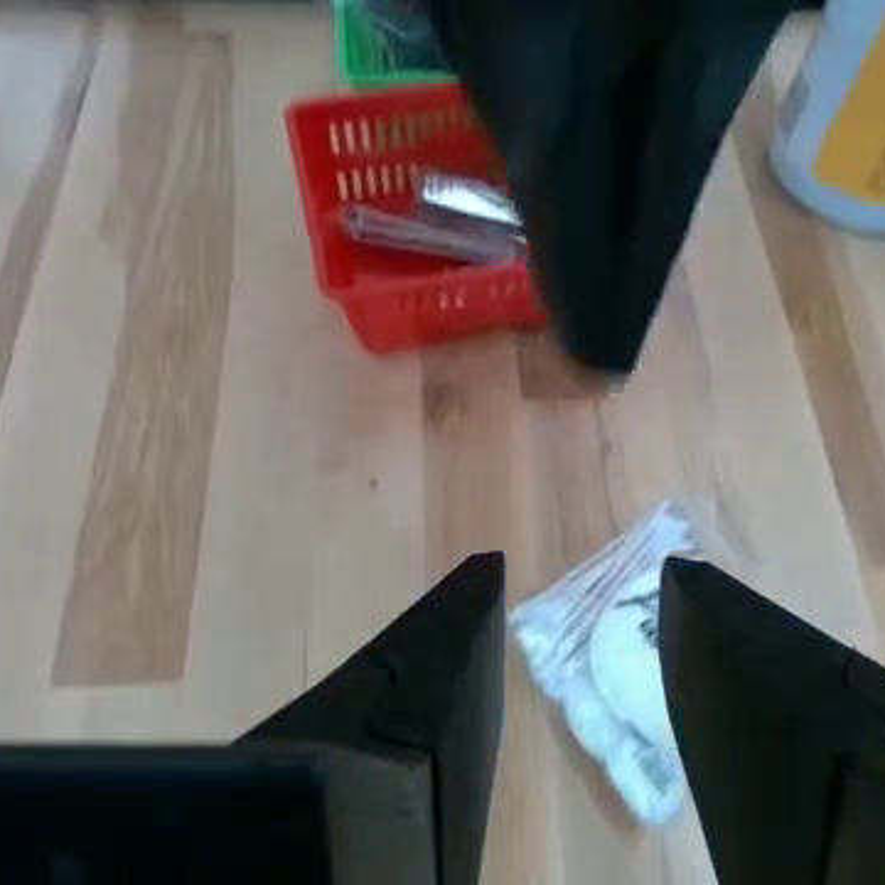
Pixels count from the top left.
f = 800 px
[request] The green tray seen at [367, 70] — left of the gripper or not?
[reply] yes
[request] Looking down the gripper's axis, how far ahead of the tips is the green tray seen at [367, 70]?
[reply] 0.328 m
